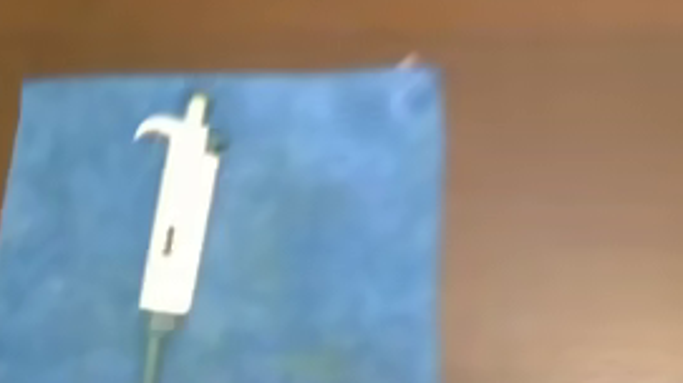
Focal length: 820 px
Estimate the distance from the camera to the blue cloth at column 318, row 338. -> 0.522 meters
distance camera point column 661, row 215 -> 0.523 meters
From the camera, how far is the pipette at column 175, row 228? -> 0.530 meters
